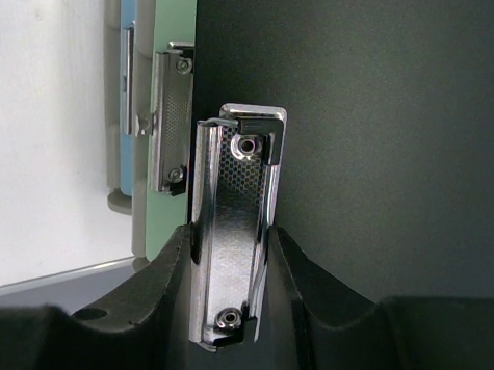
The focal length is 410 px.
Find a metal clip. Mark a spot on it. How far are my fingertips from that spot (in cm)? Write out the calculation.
Where the fingertips would meet: at (228, 228), depth ≈ 14.9 cm
Metal clip: at (241, 142), depth ≈ 13.2 cm
Ahead = object depth − fingertip depth = 13.2 − 14.9 = -1.7 cm
Right of the fingertips ≈ 0.5 cm
Down from the fingertips ≈ -3.0 cm
Total distance = √(ahead² + right² + down²) = √((-1.7)² + 0.5² + (-3.0)²) = 3.5 cm
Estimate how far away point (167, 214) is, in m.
0.282
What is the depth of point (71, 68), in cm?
33.7
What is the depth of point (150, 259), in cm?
29.7
